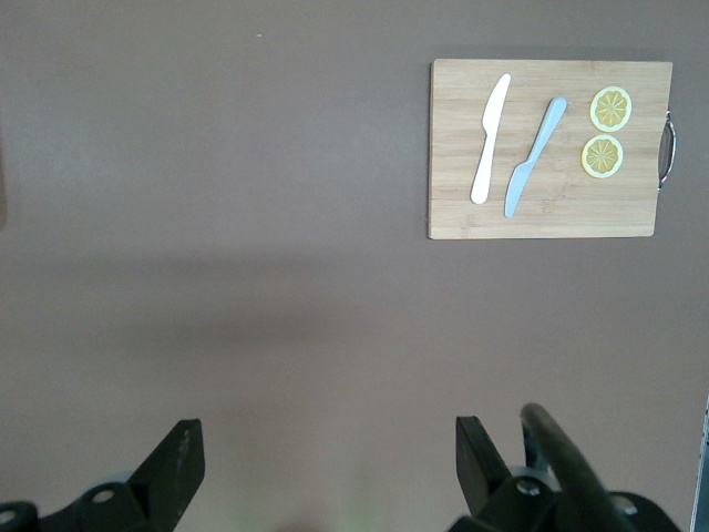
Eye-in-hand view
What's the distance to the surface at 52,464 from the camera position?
637 millimeters

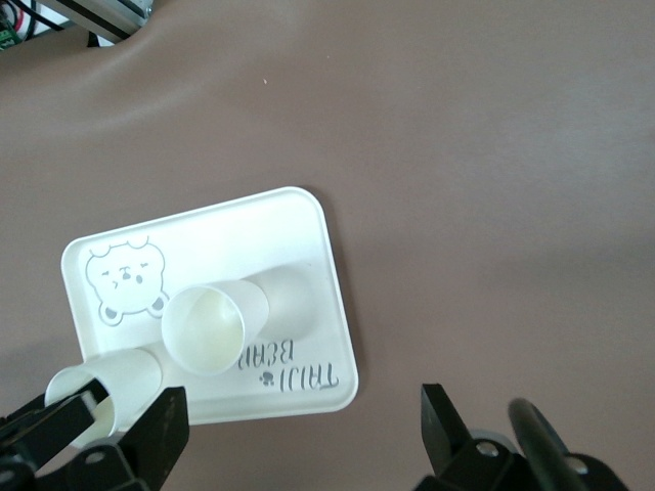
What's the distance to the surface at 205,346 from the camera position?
364 millimeters

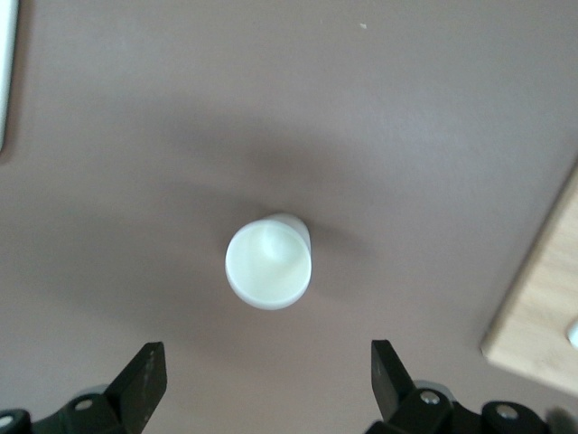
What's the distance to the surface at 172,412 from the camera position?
442 millimeters

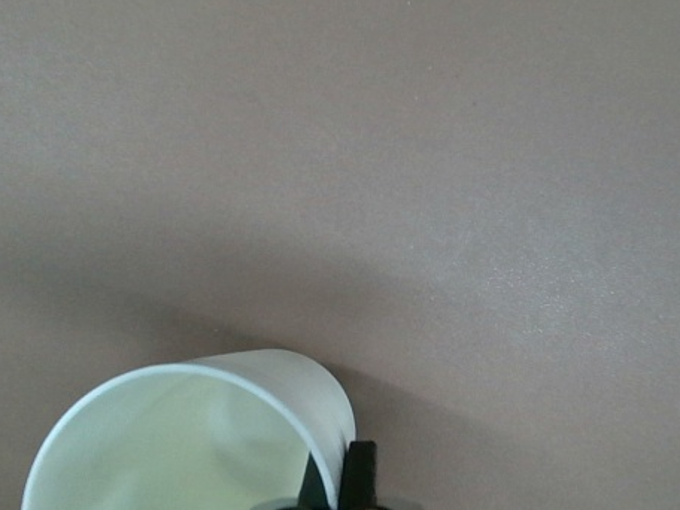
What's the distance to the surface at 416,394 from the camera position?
216 millimeters

